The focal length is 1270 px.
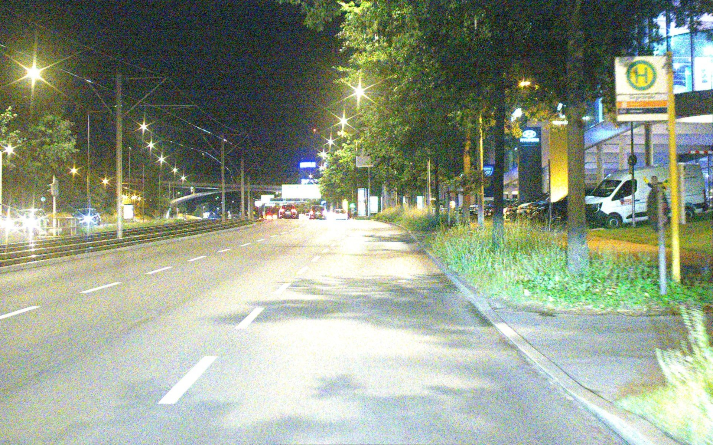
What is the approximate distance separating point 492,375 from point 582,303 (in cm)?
599

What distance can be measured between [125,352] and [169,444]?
503 cm

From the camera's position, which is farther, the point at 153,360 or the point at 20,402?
the point at 153,360

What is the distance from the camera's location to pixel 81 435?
8600 millimetres

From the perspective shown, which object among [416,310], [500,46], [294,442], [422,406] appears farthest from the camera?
[500,46]

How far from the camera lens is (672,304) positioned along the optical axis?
16332 mm

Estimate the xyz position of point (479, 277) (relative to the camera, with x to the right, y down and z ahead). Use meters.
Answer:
(2.35, 1.11, 23.90)

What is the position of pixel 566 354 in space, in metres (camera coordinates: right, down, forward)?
(2.20, 1.41, 13.19)

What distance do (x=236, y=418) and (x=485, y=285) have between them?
13.1 m

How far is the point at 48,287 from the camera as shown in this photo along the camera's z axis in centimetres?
2309

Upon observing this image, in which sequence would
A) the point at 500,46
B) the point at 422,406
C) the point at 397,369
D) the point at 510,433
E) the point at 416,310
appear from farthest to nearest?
the point at 500,46
the point at 416,310
the point at 397,369
the point at 422,406
the point at 510,433

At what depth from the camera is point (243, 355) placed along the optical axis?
13136 mm

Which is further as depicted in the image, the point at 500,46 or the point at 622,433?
the point at 500,46

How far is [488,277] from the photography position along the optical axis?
22502mm

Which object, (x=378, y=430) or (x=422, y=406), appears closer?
(x=378, y=430)

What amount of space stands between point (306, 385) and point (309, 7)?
11.2m

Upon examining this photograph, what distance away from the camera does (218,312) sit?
18.2 meters

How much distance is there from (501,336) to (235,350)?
3.54m

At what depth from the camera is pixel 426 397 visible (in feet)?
34.0

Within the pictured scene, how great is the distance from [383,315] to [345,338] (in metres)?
2.95

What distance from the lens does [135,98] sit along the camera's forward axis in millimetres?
57747

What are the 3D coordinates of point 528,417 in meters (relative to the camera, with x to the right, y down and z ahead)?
(1.28, 1.46, 9.36)

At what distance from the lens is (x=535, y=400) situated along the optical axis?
10277 mm
